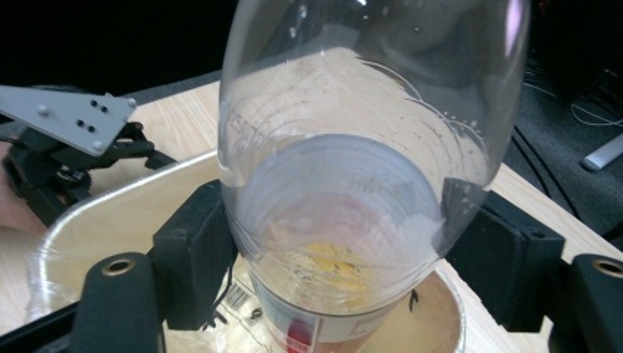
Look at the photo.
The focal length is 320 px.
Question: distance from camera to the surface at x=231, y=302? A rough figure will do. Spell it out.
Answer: two hundred sixty-nine millimetres

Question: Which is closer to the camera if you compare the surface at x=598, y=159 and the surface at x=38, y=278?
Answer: the surface at x=38, y=278

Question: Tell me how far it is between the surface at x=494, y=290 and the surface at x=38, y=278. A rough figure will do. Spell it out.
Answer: one hundred seventy-one millimetres

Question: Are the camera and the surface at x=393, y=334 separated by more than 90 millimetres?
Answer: yes

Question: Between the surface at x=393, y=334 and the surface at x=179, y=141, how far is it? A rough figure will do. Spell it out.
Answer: three hundred fourteen millimetres

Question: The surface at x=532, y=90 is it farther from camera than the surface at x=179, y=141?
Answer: yes

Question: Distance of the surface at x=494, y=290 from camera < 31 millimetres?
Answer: no

